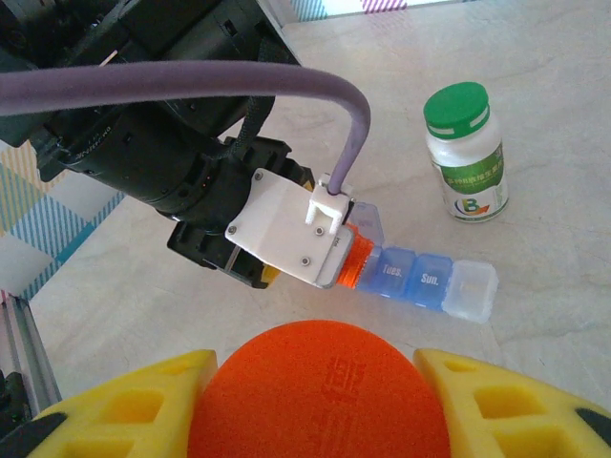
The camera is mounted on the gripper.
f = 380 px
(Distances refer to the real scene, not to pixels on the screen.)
Q: distance between point (38, 14) and point (474, 48)?
Straight-line distance, point (38, 14) to point (474, 48): 439 millimetres.
What distance is point (132, 125) from the camera at?
The distance between the lens and point (132, 125) is 180 millimetres.
Could you tell me how far apart point (186, 219) and point (455, 275) really are?
Point (186, 219) and point (455, 275) are 191 millimetres apart.
Which one is closer to the lens, point (38, 14) or point (474, 48), in this image?
Between point (38, 14) and point (474, 48), the one closer to the camera is point (38, 14).
Is point (103, 380) in excess of 300 millimetres from the lens? Return a boolean.
true
I'd like the distance from the camera to point (186, 219).
The distance from the camera to point (186, 219) is 236 millimetres.
Give an estimate of the distance between point (103, 380) and point (109, 291).
The estimated distance from point (109, 291) to point (103, 380) is 134 millimetres.
